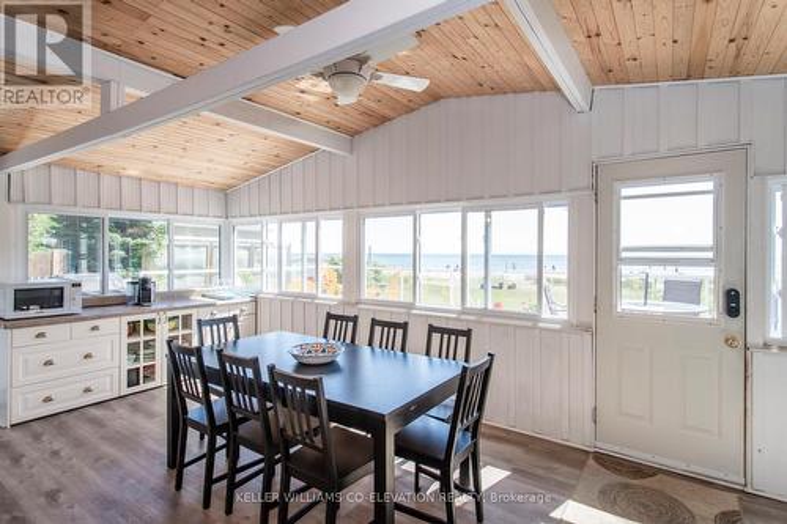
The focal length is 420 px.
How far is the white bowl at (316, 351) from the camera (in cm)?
279.7
